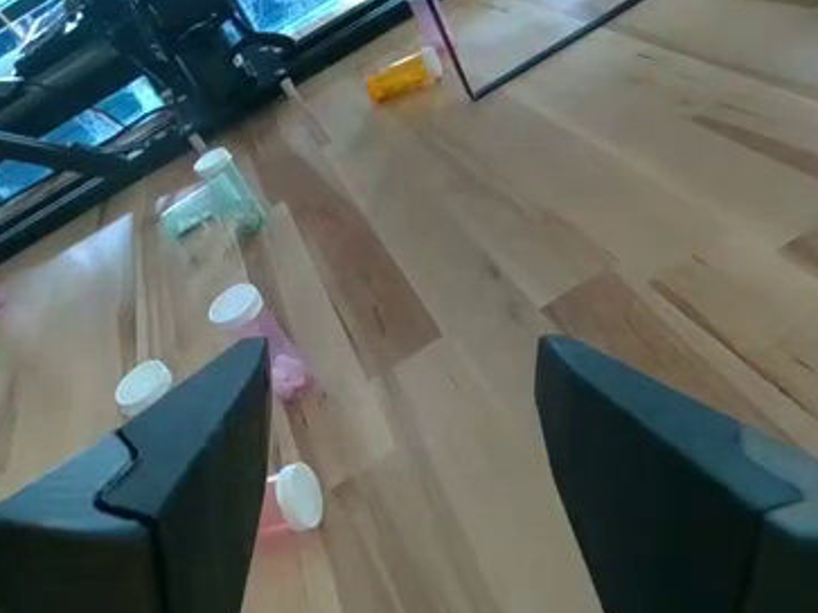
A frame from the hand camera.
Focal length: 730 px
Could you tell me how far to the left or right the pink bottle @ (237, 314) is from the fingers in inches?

2.4 inches left.

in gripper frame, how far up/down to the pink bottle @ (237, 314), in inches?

3.9 inches down.

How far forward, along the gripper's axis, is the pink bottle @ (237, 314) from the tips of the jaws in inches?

8.4 inches.

